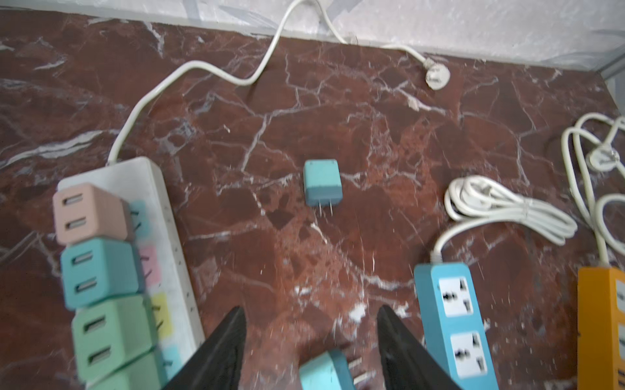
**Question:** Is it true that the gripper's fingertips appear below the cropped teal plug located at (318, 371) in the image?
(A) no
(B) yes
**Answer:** A

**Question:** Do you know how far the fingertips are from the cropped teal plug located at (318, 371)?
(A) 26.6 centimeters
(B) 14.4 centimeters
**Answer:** B

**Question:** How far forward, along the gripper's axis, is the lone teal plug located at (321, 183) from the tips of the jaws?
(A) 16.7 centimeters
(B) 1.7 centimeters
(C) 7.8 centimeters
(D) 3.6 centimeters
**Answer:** A

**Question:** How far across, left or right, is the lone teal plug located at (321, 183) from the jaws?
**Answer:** 1.1 centimeters right.

